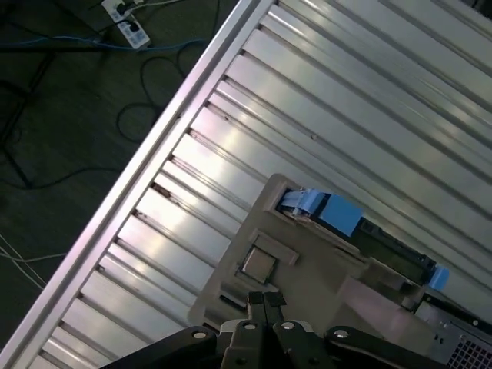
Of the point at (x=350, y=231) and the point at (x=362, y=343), the point at (x=350, y=231) is lower.
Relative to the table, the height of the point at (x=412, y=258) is 154 millimetres.
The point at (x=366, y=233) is 154 millimetres above the table.
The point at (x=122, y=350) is 0 millimetres above the table.
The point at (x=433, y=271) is 157 millimetres above the table.
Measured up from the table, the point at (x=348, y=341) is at 269 millimetres.
